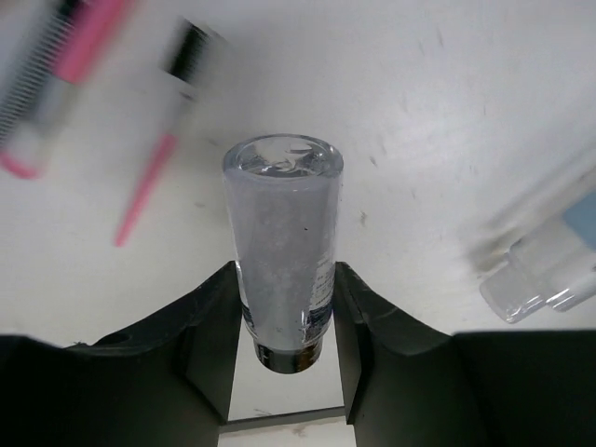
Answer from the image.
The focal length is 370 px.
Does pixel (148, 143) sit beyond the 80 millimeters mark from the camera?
Yes.
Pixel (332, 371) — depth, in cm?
About 27.4 centimeters.
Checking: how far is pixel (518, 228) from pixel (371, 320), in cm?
About 14.7 centimeters, straight-line.
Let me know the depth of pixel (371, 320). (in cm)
Looks like 8.4 centimeters.
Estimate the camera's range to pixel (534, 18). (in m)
Maybe 0.135 meters.
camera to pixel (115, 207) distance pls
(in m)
Somewhere near 0.195 meters.
